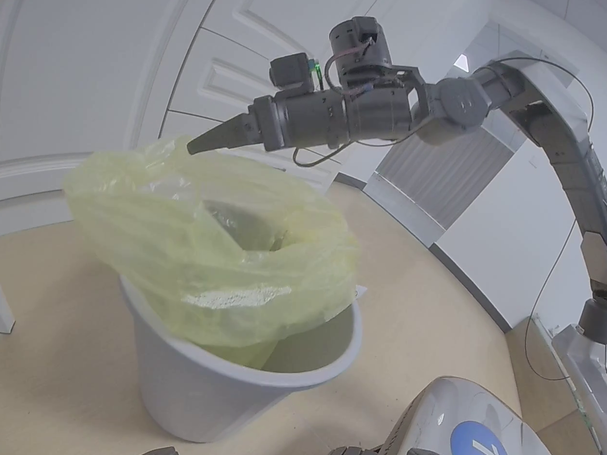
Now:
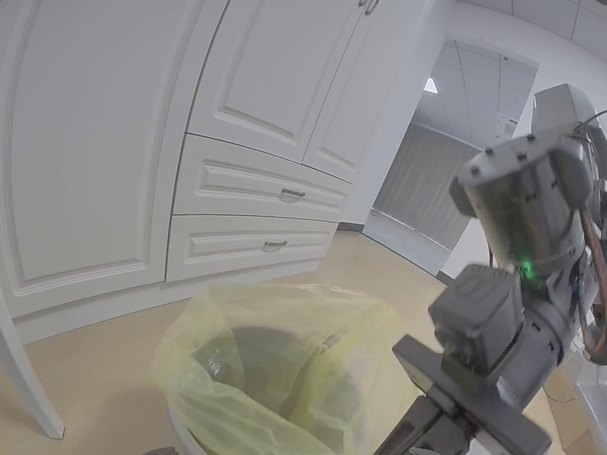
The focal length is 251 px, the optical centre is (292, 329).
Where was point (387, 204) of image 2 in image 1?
[392, 172]
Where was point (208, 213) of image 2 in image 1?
[207, 116]
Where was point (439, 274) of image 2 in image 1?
[432, 246]
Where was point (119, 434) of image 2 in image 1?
[71, 333]
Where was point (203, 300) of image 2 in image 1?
[187, 163]
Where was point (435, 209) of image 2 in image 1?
[439, 186]
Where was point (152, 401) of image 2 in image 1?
[114, 302]
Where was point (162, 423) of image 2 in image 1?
[121, 326]
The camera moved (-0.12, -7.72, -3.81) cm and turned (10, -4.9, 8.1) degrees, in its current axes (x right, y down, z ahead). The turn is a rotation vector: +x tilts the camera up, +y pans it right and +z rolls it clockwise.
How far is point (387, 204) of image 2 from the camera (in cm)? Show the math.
Match in image 1: (392, 172)
Lens distortion: too large to triangulate
Estimated depth ≈ 505.6 cm
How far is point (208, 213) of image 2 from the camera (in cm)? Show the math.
Match in image 1: (207, 116)
Lens distortion: too large to triangulate
Estimated depth ≈ 57.8 cm
